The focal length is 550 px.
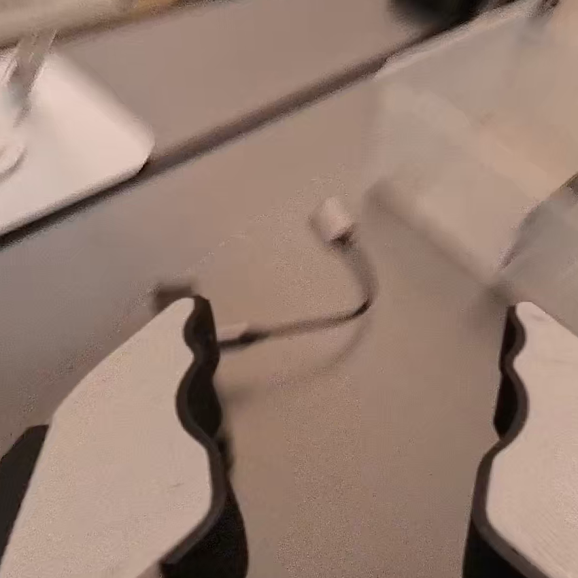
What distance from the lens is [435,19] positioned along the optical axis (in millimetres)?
644

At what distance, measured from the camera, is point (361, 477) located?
1.021 ft

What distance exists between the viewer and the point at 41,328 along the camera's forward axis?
0.359 metres

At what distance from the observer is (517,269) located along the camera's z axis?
0.390 meters

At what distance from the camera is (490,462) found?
0.076m

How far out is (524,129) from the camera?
53.2 cm

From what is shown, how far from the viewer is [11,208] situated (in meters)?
0.412

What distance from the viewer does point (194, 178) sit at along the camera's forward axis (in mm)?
454
